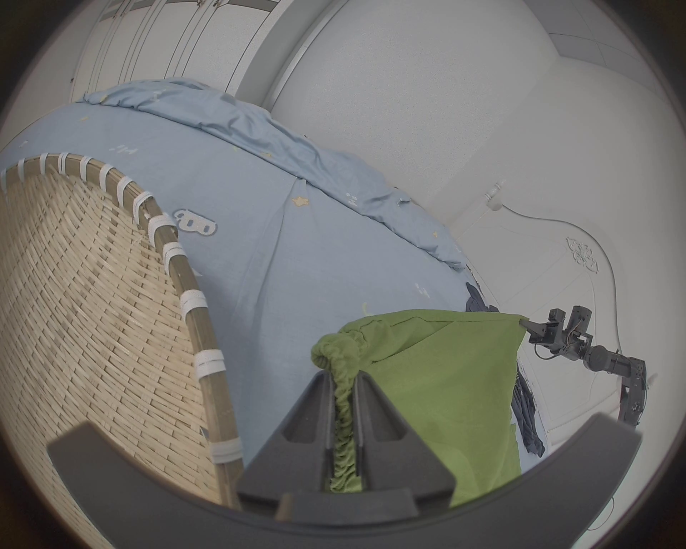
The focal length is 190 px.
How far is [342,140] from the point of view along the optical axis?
1.188 metres

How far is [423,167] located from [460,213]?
0.502 metres

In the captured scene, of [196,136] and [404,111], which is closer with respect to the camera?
[196,136]

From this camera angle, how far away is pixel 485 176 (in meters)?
1.100

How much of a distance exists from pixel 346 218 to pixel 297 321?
0.282 meters

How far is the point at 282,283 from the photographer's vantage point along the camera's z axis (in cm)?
18.3

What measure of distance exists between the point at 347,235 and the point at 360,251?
39 mm

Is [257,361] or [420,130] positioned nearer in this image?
[257,361]

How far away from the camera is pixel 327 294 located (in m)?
0.211

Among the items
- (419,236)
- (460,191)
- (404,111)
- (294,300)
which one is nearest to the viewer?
(294,300)

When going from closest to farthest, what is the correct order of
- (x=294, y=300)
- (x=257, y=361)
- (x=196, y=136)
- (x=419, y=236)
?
(x=257, y=361), (x=294, y=300), (x=196, y=136), (x=419, y=236)

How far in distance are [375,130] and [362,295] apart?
1.431 metres

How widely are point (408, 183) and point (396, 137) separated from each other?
15.91 inches

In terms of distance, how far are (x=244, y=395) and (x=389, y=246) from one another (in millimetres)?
401

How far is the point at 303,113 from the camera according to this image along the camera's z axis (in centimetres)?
102.5

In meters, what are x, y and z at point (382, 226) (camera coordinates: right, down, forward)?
(0.110, -0.136, 0.503)

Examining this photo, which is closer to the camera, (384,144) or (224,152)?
(224,152)

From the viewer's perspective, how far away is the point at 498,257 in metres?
0.862

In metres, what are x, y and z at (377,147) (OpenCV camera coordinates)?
(0.266, -0.975, 1.236)

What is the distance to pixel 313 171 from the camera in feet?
1.334

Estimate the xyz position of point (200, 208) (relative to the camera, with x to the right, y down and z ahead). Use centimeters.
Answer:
(-16.5, -7.7, 17.5)

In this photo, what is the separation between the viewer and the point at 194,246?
0.144m

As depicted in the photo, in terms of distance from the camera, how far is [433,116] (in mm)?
1062
